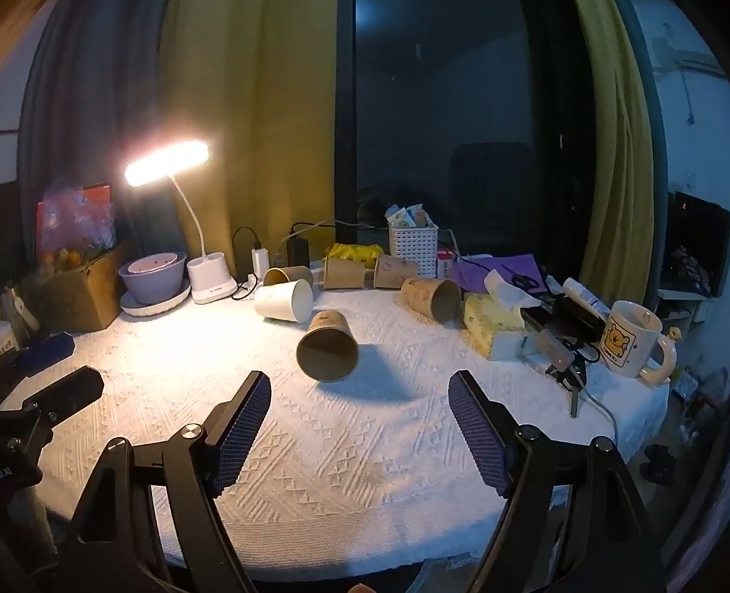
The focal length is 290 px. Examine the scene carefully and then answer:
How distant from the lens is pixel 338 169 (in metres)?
0.62

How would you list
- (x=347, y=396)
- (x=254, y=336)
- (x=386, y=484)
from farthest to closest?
1. (x=254, y=336)
2. (x=347, y=396)
3. (x=386, y=484)

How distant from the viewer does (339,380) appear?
0.32 meters

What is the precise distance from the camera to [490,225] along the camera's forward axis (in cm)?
86.6

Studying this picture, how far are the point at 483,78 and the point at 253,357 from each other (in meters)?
1.00

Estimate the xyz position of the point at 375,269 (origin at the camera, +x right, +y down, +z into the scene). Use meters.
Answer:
(0.020, -0.051, 0.545)

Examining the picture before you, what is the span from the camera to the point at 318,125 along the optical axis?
52.0 cm

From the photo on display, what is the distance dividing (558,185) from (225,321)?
1.16 metres

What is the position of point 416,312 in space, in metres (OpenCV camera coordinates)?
(0.088, 0.028, 0.480)

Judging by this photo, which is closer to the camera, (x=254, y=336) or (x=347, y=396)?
(x=347, y=396)

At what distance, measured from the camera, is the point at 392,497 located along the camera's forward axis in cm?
19.3

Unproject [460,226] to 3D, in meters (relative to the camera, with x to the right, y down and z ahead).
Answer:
(0.294, -0.215, 0.835)

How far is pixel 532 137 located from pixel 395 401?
3.314 feet

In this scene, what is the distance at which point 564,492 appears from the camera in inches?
6.35

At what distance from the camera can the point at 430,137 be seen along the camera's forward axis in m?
0.69

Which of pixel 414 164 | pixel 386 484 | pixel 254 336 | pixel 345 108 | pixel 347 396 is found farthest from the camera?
pixel 414 164

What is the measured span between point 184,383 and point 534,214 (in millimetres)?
1117

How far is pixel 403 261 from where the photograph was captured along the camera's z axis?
1.806ft

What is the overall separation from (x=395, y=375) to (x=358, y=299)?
8.47 inches

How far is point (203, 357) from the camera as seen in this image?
14.20 inches

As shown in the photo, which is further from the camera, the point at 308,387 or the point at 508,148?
the point at 508,148

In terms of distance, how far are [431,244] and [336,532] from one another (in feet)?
1.78

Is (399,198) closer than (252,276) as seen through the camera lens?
No
